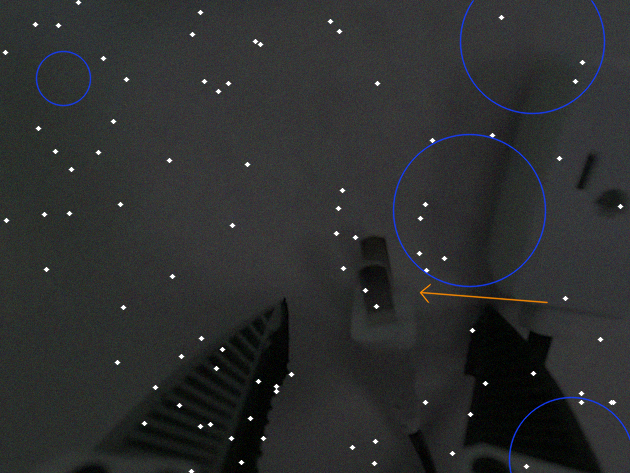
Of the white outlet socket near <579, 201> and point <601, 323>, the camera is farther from point <601, 323>.
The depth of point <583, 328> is 11.5 centimetres.
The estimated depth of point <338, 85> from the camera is 9.7 centimetres.
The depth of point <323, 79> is 9.7 centimetres.
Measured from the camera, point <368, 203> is 10.7 centimetres away.
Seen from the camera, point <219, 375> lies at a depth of 9.9 centimetres.
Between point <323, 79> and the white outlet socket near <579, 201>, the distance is 5.5 centimetres.
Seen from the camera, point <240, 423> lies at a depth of 9.0 centimetres.
